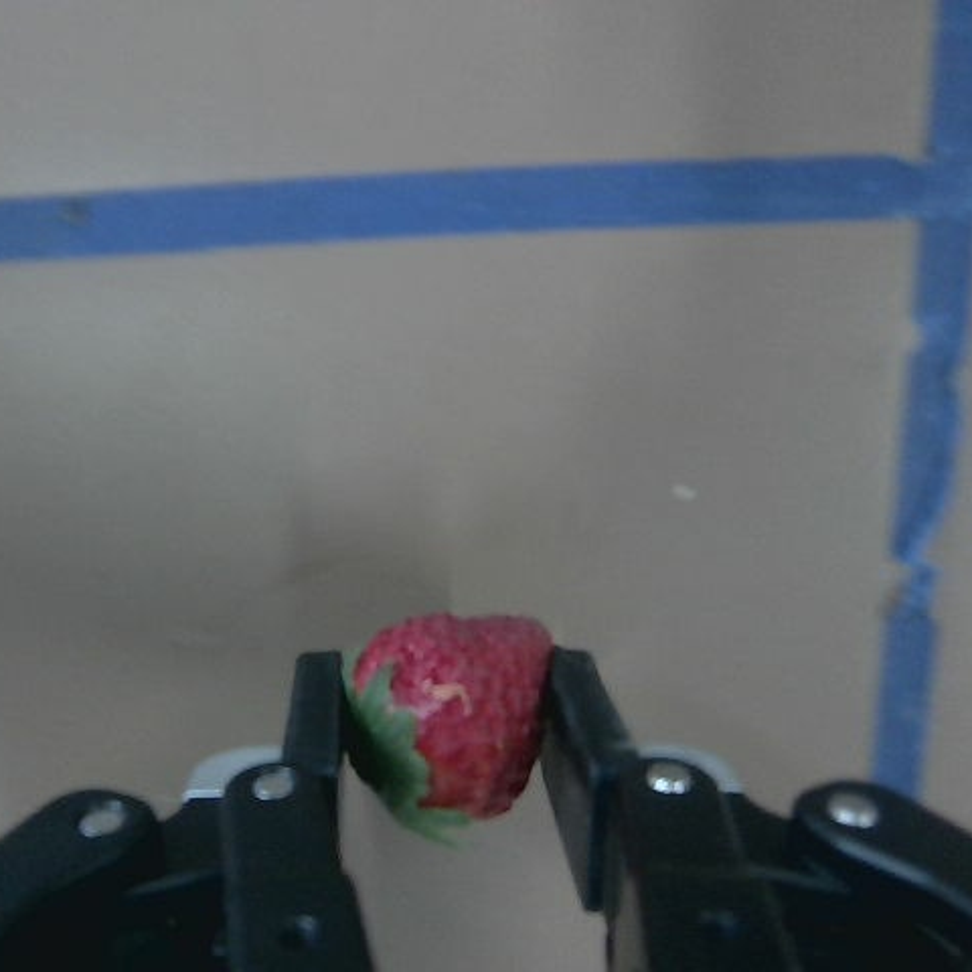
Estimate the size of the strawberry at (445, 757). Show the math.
Real size ≈ 3.2 cm
Edge pixels: (443, 839), (449, 616)
Size in pixels = √((449 − 443)² + (839 − 616)²) = 223 px
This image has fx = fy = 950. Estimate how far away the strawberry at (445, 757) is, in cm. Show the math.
Depth = focal length × real size ÷ size in pixels = 950 × 3.2 ÷ 223 = 13.6 cm
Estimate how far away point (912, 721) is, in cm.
17.2
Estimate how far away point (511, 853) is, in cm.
17.9
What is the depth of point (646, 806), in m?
0.107
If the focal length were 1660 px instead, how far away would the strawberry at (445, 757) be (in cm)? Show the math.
Depth = focal length × real size ÷ size in pixels = 1660 × 3.2 ÷ 223 = 23.8 cm
